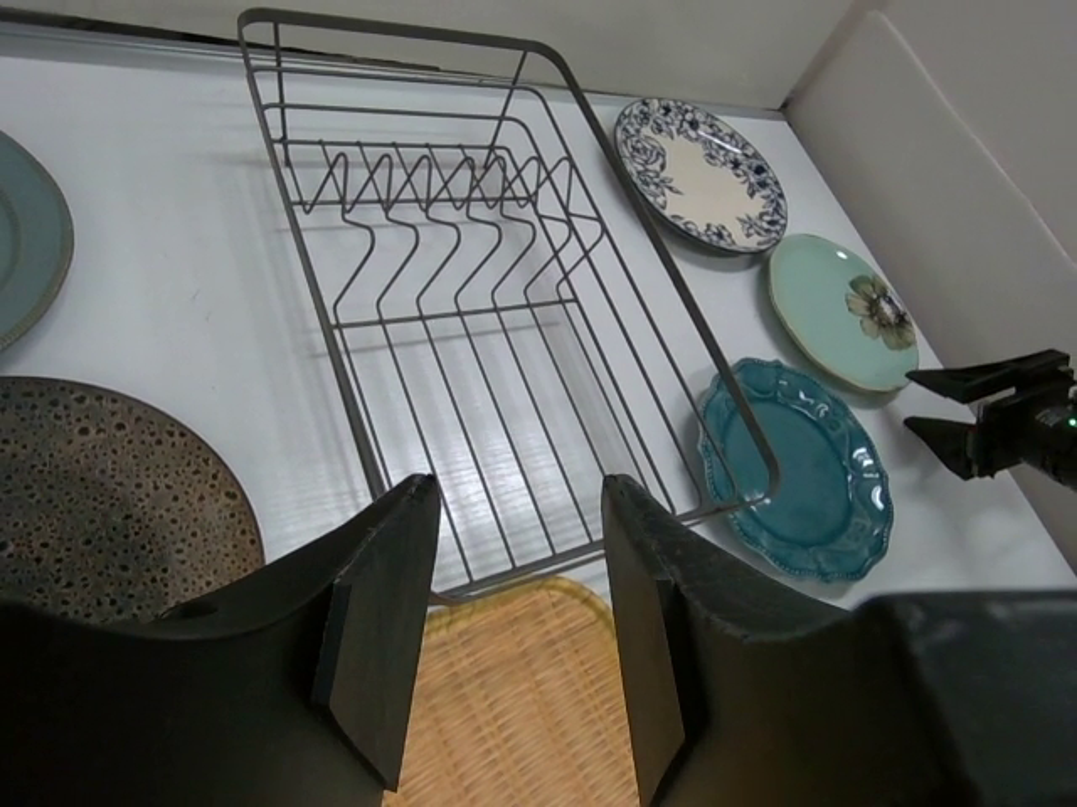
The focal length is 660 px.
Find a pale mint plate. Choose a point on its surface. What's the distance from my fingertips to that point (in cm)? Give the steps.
Where the fingertips would meet: pixel (517, 484), depth ≈ 14.9 cm
Pale mint plate: pixel (838, 310), depth ≈ 71.8 cm
Ahead = object depth − fingertip depth = 71.8 − 14.9 = 56.9 cm
Right of the fingertips ≈ 33.0 cm
Down from the fingertips ≈ -12.9 cm
Distance = √(ahead² + right² + down²) = √(56.9² + 33.0² + (-12.9)²) = 67.0 cm
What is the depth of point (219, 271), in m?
0.451
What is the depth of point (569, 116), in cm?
69.2
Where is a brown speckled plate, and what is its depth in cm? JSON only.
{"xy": [128, 520], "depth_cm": 35.7}
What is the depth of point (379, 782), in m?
0.098
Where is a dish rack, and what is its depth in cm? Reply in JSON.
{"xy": [522, 357], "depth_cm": 52.0}
